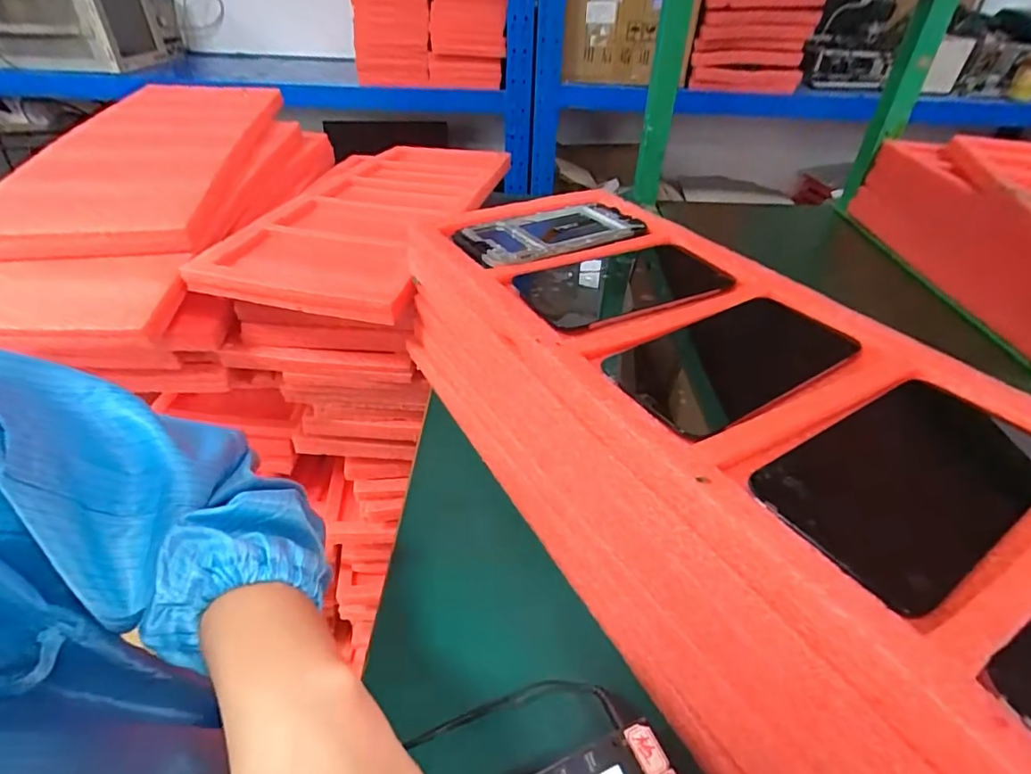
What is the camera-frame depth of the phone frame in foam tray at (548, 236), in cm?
43.6
